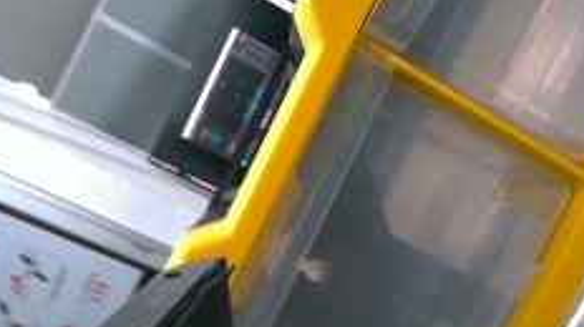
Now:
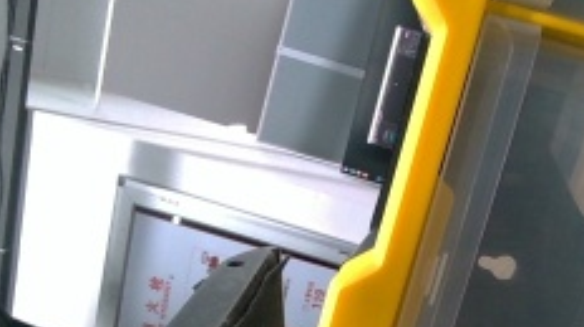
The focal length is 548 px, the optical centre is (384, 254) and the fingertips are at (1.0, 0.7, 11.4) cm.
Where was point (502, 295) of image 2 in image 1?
[312, 295]
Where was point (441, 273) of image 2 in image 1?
[281, 251]
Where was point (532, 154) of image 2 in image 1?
[360, 171]
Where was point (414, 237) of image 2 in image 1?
[262, 216]
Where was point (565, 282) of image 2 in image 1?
[372, 287]
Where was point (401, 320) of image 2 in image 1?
[238, 286]
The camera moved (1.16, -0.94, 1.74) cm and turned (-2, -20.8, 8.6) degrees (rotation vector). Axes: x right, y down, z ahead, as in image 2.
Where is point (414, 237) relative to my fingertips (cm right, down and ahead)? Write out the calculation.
Match in image 1: (262, 216)
Lens distortion: small
Corrected for the turn = (262, 216) rotated by (2, 20.8, -8.6) degrees = (457, 201)
Shift in x = 457 - 414 = 43 px
Pixels from centre = 457 - 384 = 73 px
Depth = (focal length · move right - pixels from centre · move ahead) / shift = (548 · 1.16 - 73 · 1.74) / 43 = (635.68 - 127.02) / 43 = 508.66 / 43 = 11.8 cm
Right of the camera = (x - centre x) · depth / focal length = (414 - 384) · 11.8 / 548 = 0.6 cm
Down from the camera = (y - centre y) · depth / focal length = (237 - 254) · 11.8 / 548 = -0.4 cm
Offset = (right, down, depth) - fingertips = (0.6, -0.4, 11.8) - (1.0, 0.7, 11.4) = (-0.4, -1.1, 0.4) cm
Is that point where the fingertips would close? maybe
